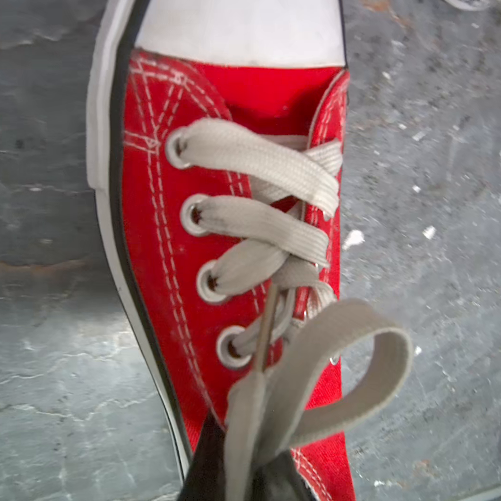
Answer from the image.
For the gripper to line up with the red canvas shoe, what vertical move in the end effector's frame is needed? Reply in plain English.
8.0 centimeters up in the wrist view.
If the hand keeps moving straight where it points, how far until the fingertips are level with the red canvas shoe? Reply in plain English.
Close to 2.5 centimeters.
The red canvas shoe, left or right of the fingertips, and how much? Reply in plain English.
Maybe 0.7 centimeters to the left.
